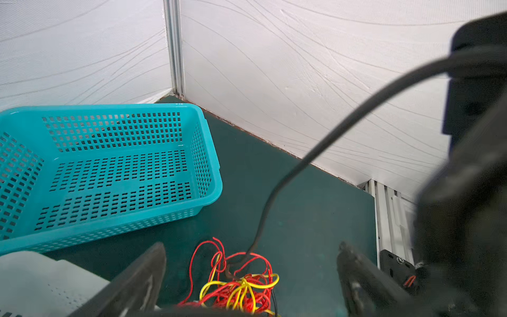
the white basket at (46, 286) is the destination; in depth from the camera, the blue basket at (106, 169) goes closer
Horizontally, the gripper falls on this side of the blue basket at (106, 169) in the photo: right
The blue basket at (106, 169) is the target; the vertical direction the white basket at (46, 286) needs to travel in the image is up.
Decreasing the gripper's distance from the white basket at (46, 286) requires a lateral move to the left.
